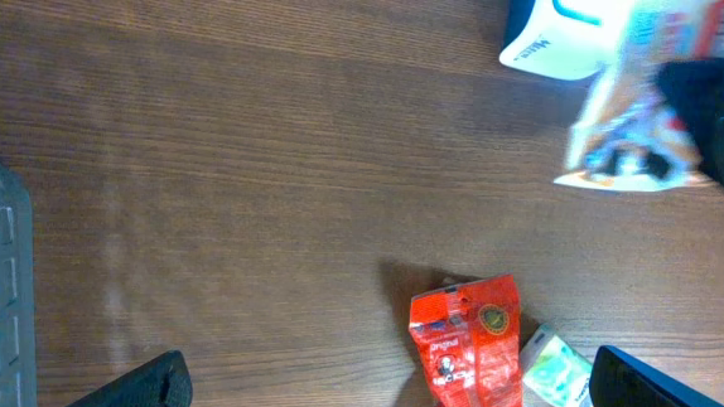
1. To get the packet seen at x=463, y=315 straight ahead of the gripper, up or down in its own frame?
Down.
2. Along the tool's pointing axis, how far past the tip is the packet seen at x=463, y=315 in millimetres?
209 mm.
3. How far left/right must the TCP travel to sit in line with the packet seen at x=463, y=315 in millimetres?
Right: 59 mm.
